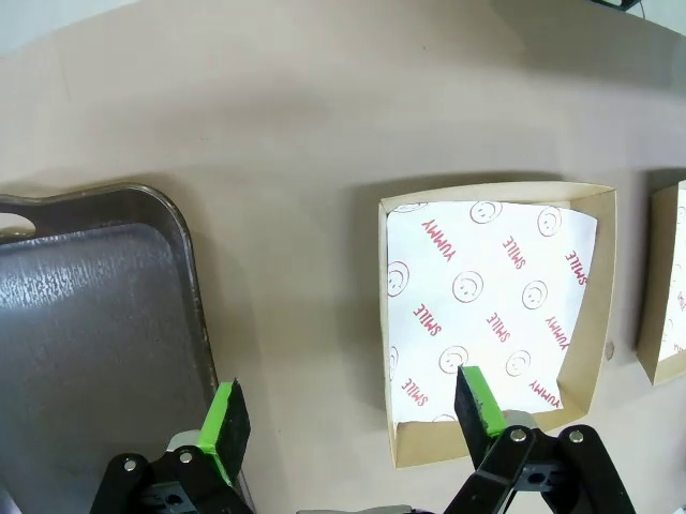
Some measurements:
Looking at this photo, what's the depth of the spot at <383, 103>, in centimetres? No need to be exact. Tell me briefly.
The camera sees the spot at <383, 103> at a depth of 18 centimetres.
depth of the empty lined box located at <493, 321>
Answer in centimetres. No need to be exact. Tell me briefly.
In camera coordinates, the empty lined box located at <493, 321> has a depth of 21 centimetres.
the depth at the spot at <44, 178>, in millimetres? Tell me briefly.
Looking through the camera, the spot at <44, 178> is about 168 millimetres away.
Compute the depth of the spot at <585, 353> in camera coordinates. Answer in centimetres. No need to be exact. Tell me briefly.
The camera sees the spot at <585, 353> at a depth of 20 centimetres.
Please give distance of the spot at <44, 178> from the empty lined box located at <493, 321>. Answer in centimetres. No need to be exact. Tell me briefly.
From the spot at <44, 178> to the empty lined box located at <493, 321> it is 27 centimetres.
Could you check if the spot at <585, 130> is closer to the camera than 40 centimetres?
Yes.
